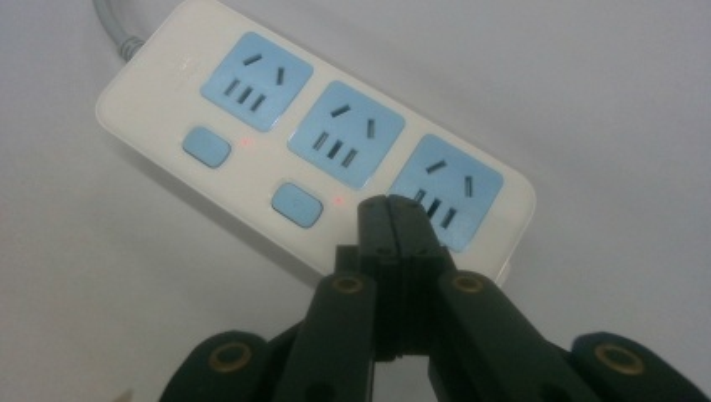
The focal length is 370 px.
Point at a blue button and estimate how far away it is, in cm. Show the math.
Position in the image: (294, 203)
Endpoints: (277, 192), (318, 219)
Size in pixels = √((318 − 277)² + (219 − 192)²) = 49 px
Real size ≈ 1.8 cm
Distance = focal length × real size ÷ size in pixels = 370 × 1.8 ÷ 49 = 13.6 cm
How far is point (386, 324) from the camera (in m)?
0.079
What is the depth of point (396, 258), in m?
0.079
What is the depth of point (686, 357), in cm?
14.7
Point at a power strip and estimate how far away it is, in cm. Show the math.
Position in the image: (267, 129)
Endpoints: (135, 57), (505, 272)
Size in pixels = √((505 − 135)² + (272 − 57)²) = 428 px
Real size ≈ 16.5 cm
Distance = focal length × real size ÷ size in pixels = 370 × 16.5 ÷ 428 = 14.3 cm
